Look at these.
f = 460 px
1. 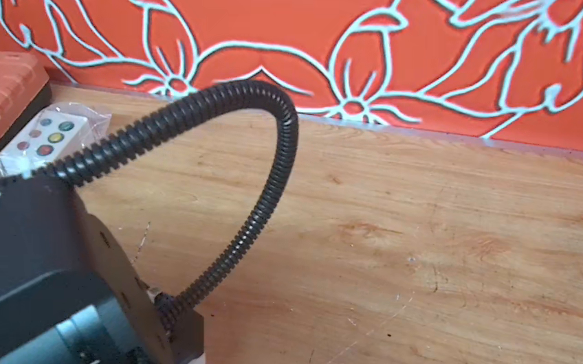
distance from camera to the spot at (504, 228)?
About 0.453m
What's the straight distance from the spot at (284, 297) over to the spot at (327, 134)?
About 0.227m
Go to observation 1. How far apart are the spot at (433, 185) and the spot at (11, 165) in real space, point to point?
About 0.438m
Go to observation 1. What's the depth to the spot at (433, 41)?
About 0.534m
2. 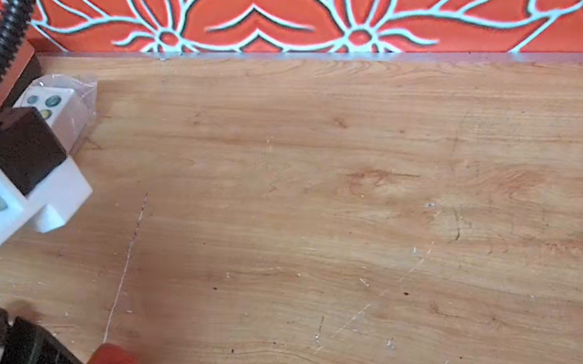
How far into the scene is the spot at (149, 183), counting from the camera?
About 0.453m
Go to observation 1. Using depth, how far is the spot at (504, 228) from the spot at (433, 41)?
About 0.206m
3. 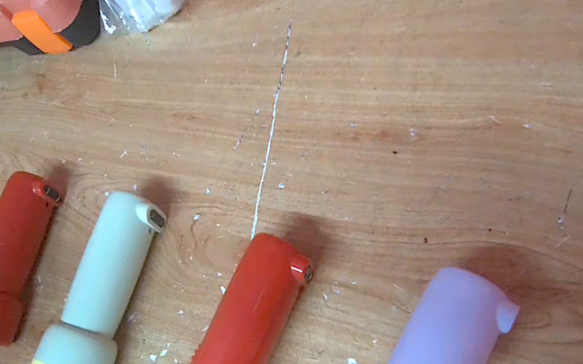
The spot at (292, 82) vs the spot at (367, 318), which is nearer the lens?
The spot at (367, 318)
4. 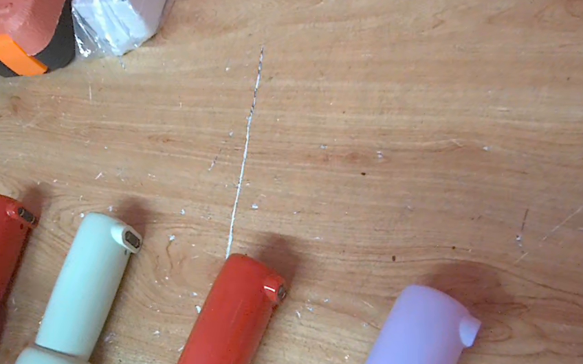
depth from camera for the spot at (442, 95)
About 0.290m
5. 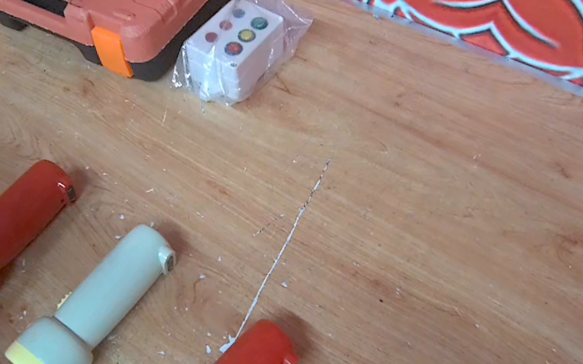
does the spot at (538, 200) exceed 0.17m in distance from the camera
Yes
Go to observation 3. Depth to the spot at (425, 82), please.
About 0.290m
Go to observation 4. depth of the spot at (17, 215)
About 0.350m
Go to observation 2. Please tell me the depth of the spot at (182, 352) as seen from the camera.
About 0.333m
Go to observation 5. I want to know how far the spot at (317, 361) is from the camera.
About 0.307m
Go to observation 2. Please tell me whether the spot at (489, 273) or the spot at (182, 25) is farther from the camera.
The spot at (182, 25)
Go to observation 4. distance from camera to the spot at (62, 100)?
About 0.423m
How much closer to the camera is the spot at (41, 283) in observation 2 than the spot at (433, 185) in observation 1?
0.106m
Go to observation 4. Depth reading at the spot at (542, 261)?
About 0.230m
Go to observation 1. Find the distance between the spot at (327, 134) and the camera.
About 0.565m
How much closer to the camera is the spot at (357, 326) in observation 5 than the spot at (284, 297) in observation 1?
0.074m
